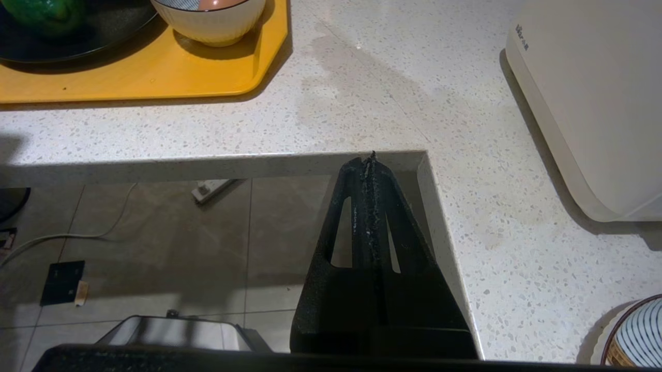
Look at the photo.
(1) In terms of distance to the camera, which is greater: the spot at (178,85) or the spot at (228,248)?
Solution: Depth comparison of the spot at (178,85) and the spot at (228,248): the farther is the spot at (228,248).
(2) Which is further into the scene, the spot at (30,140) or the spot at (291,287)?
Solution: Looking at the spot at (30,140) and the spot at (291,287), the one further back is the spot at (291,287).
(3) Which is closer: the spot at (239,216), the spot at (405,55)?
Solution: The spot at (239,216) and the spot at (405,55) differ in depth, and the closer of them is the spot at (405,55).
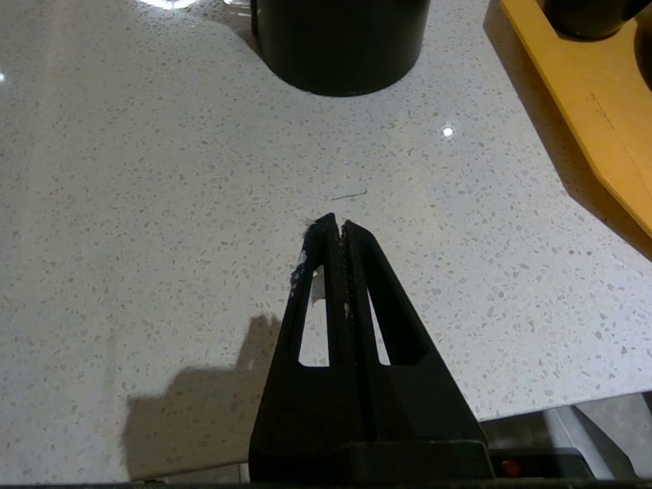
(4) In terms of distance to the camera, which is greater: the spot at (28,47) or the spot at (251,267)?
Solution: Depth comparison of the spot at (28,47) and the spot at (251,267): the farther is the spot at (28,47).
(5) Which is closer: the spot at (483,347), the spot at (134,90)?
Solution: The spot at (483,347) and the spot at (134,90) differ in depth, and the closer of them is the spot at (483,347).
